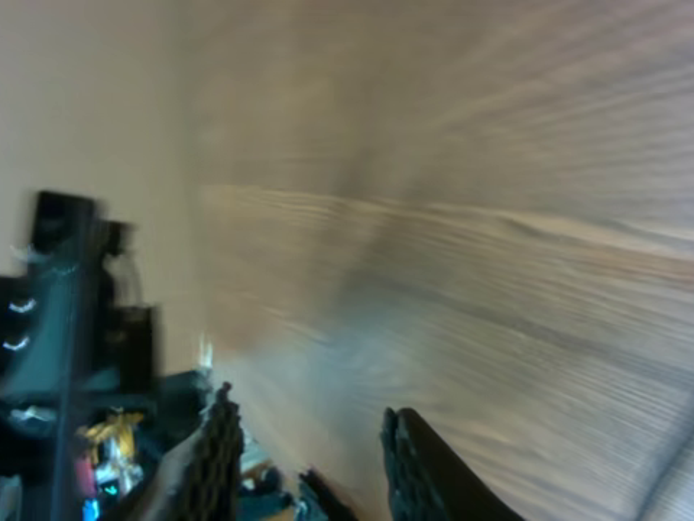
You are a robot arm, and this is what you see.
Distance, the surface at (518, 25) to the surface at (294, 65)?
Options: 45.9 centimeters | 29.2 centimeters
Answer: 29.2 centimeters
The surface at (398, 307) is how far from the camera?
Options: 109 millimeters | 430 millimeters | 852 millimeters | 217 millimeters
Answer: 430 millimeters
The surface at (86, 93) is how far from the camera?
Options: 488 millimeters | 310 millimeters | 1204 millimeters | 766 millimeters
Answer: 766 millimeters
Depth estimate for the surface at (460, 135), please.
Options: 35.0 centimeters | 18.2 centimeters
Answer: 35.0 centimeters
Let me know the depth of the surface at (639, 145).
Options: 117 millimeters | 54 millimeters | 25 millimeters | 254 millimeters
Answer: 254 millimeters
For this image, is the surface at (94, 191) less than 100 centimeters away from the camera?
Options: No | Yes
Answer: Yes
